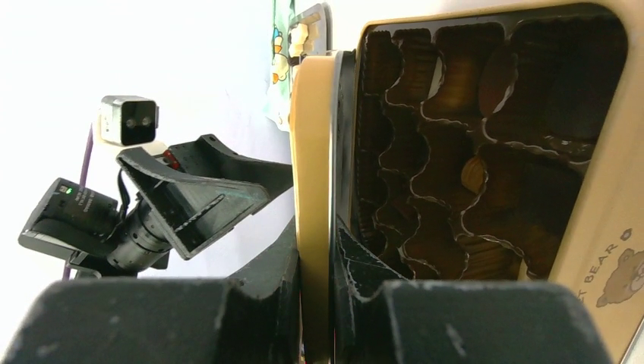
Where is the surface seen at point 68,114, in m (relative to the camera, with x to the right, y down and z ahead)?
(-0.554, -0.151, 0.716)

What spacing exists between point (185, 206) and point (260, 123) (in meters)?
0.593

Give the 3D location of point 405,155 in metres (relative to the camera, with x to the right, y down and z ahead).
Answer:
(0.056, -0.018, 0.216)

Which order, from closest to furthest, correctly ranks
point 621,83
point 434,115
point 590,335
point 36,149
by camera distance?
point 590,335, point 621,83, point 434,115, point 36,149

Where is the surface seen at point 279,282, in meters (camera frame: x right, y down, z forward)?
(-0.009, 0.022, 0.074)

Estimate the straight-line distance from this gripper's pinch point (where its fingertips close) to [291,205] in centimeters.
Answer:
73.1

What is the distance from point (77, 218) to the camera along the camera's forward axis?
11.85 inches

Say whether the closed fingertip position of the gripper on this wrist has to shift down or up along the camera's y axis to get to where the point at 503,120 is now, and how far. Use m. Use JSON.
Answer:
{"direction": "up", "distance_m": 0.042}

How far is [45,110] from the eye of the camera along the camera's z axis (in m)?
0.703

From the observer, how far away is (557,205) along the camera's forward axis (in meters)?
0.132

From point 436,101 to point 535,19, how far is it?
0.203ft

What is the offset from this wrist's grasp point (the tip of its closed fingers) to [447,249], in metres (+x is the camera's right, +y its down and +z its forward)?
(0.074, 0.021, 0.036)

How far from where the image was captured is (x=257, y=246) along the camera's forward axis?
2.834 ft

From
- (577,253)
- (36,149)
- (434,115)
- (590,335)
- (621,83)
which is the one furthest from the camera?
(36,149)

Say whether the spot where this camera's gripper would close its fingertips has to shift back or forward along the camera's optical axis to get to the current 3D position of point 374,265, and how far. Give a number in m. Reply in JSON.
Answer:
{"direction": "back", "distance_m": 0.062}

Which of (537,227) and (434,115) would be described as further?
(434,115)

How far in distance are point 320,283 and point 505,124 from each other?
9.9 cm

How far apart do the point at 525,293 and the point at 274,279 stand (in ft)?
0.179

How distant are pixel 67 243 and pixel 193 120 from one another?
0.538 m

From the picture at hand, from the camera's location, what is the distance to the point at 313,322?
3.92 inches

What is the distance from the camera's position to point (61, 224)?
11.46 inches

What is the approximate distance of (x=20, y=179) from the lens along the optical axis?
0.705 m

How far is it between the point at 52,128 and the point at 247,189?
712 mm

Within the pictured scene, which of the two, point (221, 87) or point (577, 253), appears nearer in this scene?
point (577, 253)

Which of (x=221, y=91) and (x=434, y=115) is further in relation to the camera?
(x=221, y=91)

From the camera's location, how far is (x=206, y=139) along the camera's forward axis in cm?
34.5

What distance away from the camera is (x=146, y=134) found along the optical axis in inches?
12.44
